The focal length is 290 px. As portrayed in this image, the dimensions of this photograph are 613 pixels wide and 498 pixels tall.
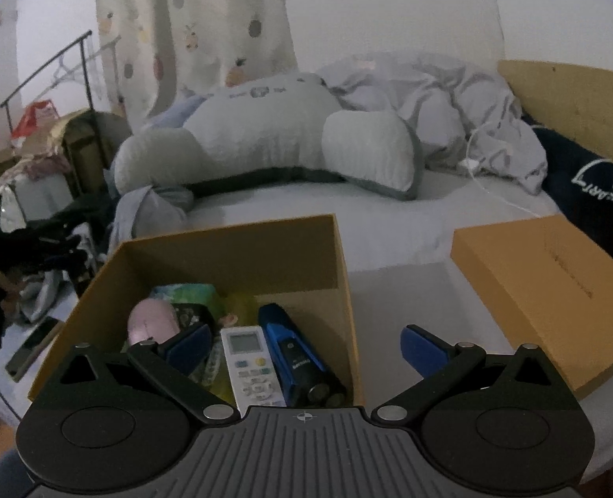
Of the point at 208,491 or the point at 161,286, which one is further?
the point at 161,286

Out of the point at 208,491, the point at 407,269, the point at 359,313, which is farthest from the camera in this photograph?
the point at 407,269

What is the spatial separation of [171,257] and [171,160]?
0.359m

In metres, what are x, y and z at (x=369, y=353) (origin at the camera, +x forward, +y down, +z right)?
(0.292, 0.109, 0.066)

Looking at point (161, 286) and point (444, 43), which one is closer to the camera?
point (161, 286)

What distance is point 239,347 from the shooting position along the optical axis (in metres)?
0.272

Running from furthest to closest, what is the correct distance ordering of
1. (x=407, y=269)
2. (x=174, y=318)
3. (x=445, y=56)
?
(x=445, y=56), (x=407, y=269), (x=174, y=318)

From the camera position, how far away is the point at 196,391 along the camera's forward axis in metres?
0.063

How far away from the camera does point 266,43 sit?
1093 mm

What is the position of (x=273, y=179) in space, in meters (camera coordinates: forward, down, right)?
(0.738, -0.177, -0.083)

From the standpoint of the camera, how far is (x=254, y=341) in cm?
28.1

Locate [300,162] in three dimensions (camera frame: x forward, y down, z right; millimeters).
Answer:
(681, -205, -13)

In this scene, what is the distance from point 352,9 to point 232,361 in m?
1.402

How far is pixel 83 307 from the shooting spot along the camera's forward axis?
247 millimetres

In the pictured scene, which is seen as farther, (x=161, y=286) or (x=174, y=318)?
(x=161, y=286)

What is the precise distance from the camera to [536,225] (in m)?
0.357

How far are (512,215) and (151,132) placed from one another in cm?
81.6

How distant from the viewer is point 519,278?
0.911ft

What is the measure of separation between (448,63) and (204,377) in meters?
1.214

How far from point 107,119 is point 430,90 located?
1588mm

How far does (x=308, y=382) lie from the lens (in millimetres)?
229

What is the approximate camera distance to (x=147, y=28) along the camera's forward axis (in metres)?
0.998

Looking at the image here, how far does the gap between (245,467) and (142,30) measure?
5.629 feet
